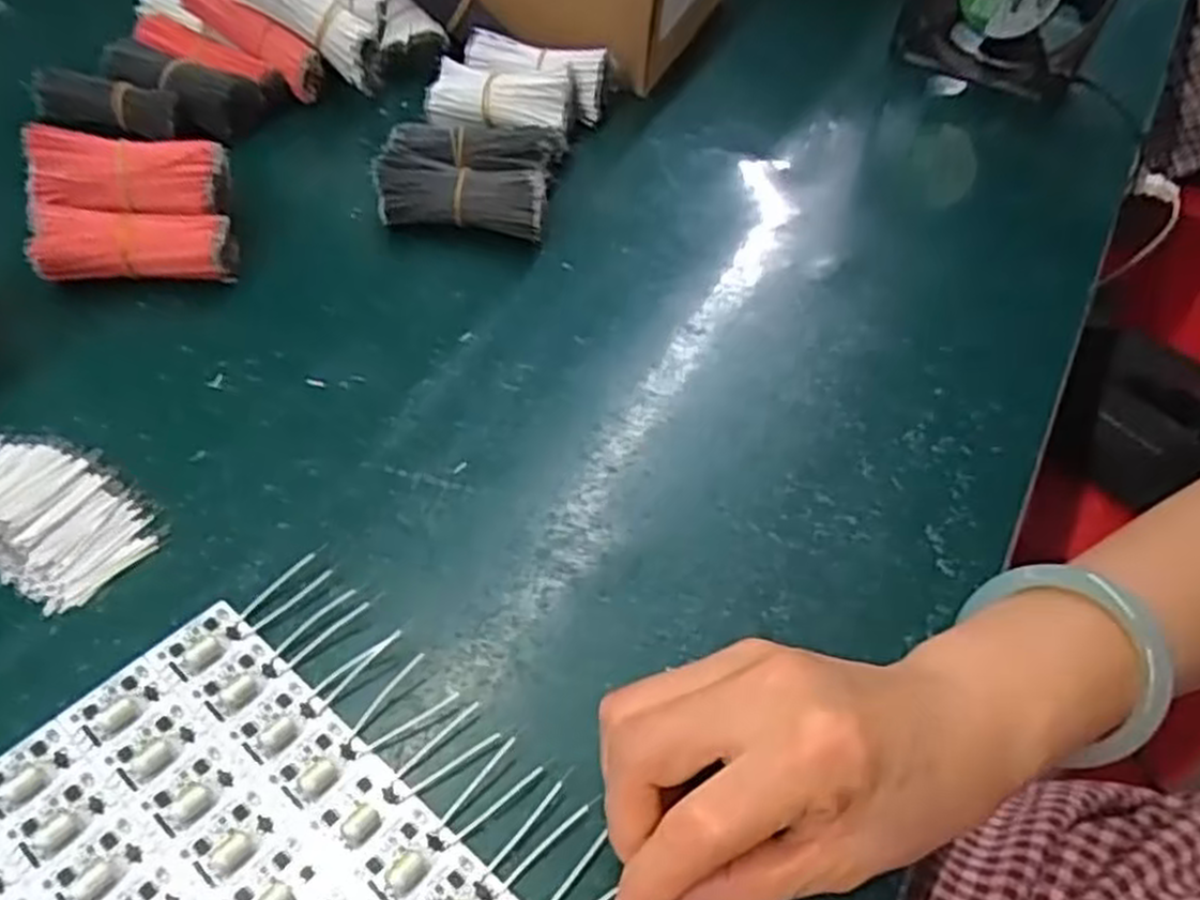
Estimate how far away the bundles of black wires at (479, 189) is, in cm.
47.6
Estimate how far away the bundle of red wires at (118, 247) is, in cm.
42.6
